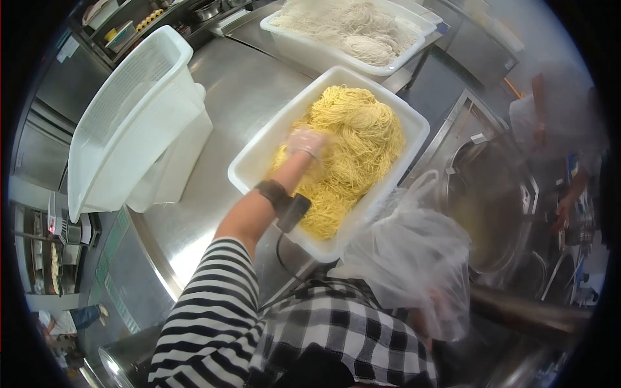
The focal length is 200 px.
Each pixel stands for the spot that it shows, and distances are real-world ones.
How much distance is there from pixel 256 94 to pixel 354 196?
569 mm

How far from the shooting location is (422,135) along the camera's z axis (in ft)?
1.44

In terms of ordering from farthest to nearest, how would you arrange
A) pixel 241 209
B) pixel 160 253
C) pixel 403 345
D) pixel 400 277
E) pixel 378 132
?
pixel 160 253 → pixel 378 132 → pixel 241 209 → pixel 400 277 → pixel 403 345

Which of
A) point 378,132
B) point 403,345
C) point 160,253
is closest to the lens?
point 403,345

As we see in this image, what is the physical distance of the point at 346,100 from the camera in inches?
17.15

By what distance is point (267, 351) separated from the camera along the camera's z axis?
5.25 inches

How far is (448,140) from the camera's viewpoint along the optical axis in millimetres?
584

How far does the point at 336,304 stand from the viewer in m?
0.23

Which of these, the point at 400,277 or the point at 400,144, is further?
the point at 400,144

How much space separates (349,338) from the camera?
17.2 centimetres

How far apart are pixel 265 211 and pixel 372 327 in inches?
9.36

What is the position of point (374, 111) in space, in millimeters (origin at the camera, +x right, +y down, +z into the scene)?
(151, -205, 424)

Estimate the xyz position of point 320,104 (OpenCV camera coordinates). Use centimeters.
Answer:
(2.5, -24.9, 48.4)

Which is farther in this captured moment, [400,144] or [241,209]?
[400,144]

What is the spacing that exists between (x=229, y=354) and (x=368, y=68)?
0.62m

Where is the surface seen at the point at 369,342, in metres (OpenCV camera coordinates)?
(0.067, 0.167, 0.178)

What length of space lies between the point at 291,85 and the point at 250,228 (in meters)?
0.69

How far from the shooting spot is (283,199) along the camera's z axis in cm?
34.7

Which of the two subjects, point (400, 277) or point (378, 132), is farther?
point (378, 132)

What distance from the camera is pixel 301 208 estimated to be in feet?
1.14

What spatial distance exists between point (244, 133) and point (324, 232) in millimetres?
423

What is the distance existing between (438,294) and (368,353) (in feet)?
0.43

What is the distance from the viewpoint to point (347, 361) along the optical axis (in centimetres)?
14.9
